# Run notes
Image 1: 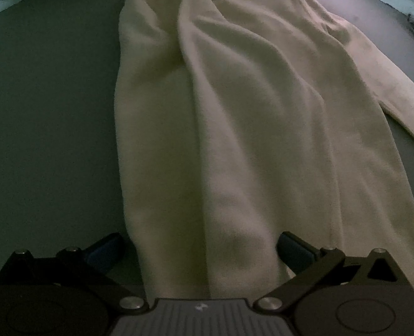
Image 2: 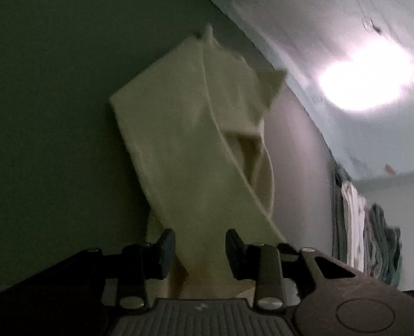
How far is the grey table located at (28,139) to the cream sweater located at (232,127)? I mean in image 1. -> Around 180 mm.
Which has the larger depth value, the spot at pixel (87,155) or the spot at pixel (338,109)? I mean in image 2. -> The spot at pixel (338,109) is the farther one.
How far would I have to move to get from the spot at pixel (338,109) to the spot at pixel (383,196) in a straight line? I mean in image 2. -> Best guess: 513 mm.
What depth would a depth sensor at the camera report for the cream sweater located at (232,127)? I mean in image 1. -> 157 mm, roughly.
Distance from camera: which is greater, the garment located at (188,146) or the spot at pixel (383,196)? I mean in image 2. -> The more distant is the spot at pixel (383,196).
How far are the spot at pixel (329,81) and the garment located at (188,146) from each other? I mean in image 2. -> 512 mm or so.
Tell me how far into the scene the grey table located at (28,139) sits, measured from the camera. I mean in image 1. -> I'd estimate 165 mm.
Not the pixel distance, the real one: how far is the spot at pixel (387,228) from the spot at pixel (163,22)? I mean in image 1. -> Just about 297 mm.
